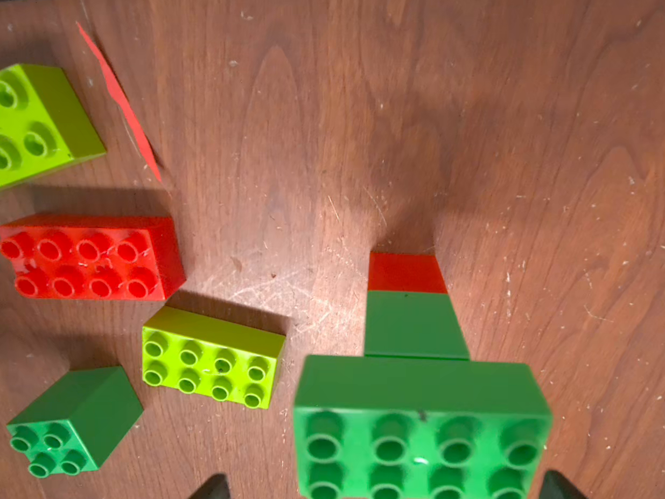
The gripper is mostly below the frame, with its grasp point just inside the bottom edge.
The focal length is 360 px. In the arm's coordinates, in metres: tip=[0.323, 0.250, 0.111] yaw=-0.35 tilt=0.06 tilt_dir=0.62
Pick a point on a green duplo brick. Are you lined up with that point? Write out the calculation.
Green duplo brick: at (419, 419)
Where the gripper would land: (389, 494)
Error right in the image: about 0.007 m
Error up in the image: about 0.026 m
Image right, in the arm's axes = (cos(yaw), sin(yaw)) = (cos(-0.35), sin(-0.35)) = (0.939, -0.343)
Image up, in the arm's axes = (-sin(yaw), cos(yaw)) = (0.343, 0.939)
Move = error right * image right + error up * image up = 0.007 * (0.939, -0.343) + 0.026 * (0.343, 0.939) = (0.015, 0.022) m
Goal = tip + move = (0.323, 0.250) + (0.015, 0.022) = (0.338, 0.272) m
Length of the move = sqrt(0.015^2 + 0.022^2) = 0.027 m
Lined up (within 0.02 m)? 0.027 >= 0.02, so no
